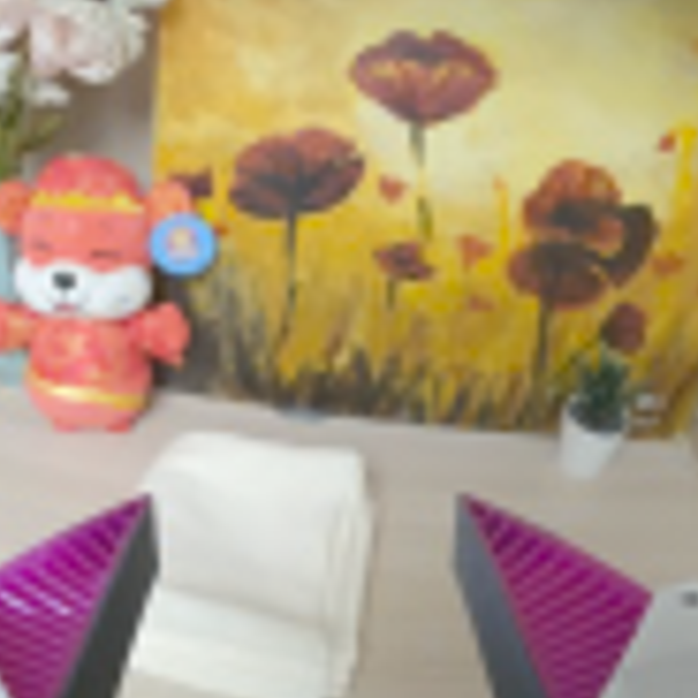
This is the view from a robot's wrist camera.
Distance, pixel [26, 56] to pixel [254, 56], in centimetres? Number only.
17.1
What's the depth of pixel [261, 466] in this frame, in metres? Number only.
0.470
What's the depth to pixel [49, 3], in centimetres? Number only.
36.5
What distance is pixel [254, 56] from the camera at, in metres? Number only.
0.455
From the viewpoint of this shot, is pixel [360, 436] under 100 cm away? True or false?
True.
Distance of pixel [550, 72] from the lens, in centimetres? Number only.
44.1
